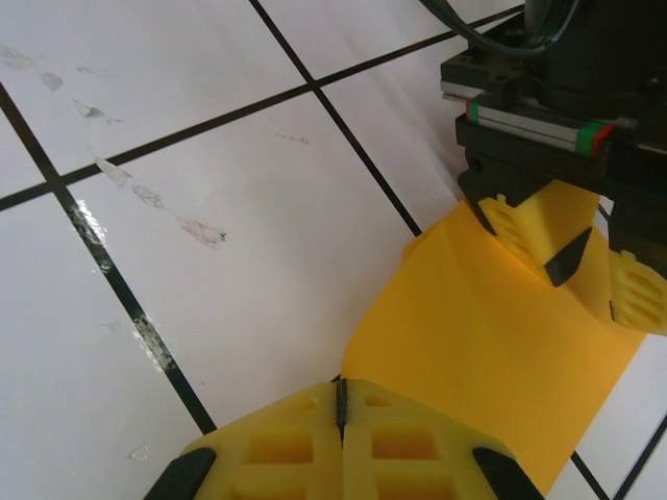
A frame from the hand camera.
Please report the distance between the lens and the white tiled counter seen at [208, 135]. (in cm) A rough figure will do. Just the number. 15
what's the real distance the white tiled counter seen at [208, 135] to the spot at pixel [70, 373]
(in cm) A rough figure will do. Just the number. 9
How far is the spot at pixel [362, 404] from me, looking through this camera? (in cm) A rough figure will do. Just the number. 8
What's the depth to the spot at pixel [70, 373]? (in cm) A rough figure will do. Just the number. 11
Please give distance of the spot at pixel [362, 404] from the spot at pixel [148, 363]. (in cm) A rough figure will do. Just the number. 7
